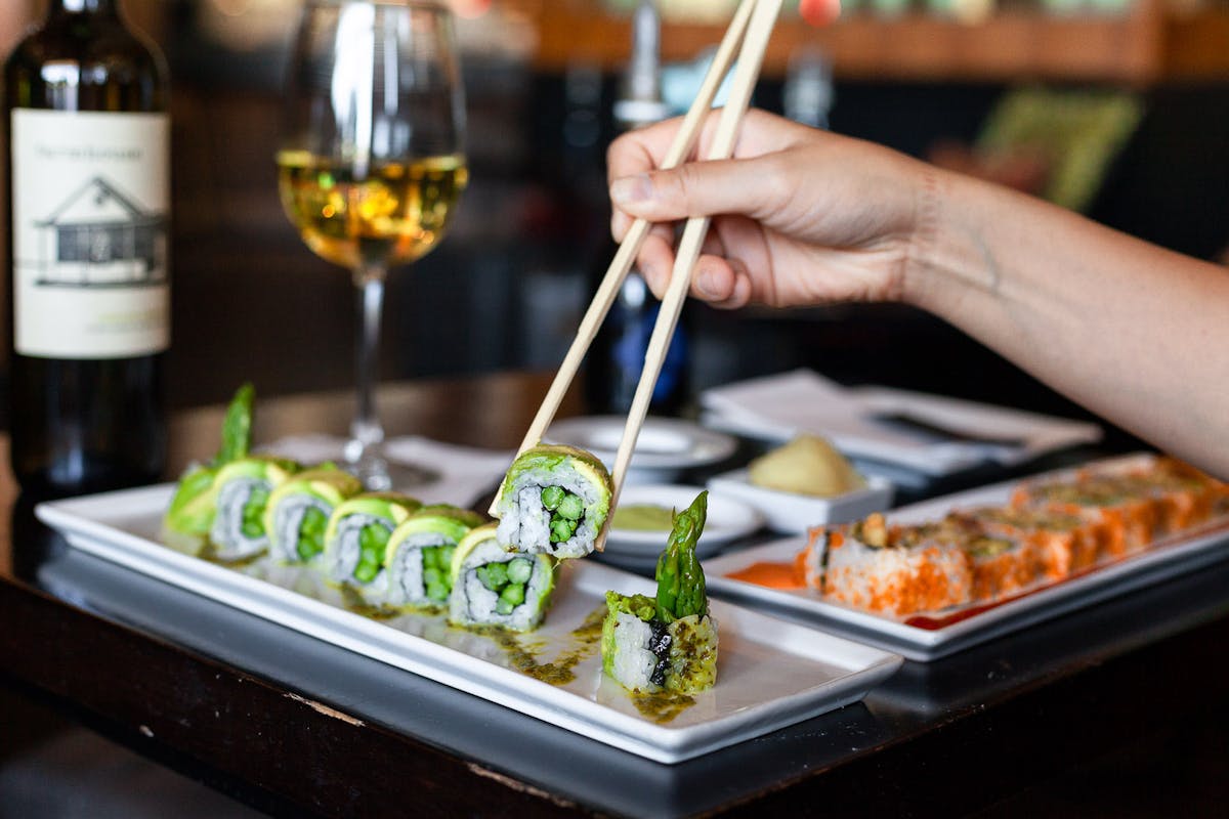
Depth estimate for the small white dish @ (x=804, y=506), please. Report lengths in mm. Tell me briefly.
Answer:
The camera is 992 millimetres from the small white dish @ (x=804, y=506).
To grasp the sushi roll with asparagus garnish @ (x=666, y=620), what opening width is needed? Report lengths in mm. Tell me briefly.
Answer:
Close to 39 millimetres.
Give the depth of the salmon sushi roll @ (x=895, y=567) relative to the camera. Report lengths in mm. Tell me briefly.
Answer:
Looks like 845 millimetres.
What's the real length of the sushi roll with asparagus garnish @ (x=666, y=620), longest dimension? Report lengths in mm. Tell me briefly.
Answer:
Approximately 71 millimetres.
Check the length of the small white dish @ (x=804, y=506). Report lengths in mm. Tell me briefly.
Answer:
It measures roughly 83 millimetres.
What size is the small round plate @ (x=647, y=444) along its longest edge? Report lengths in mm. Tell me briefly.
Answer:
That's around 100 millimetres.
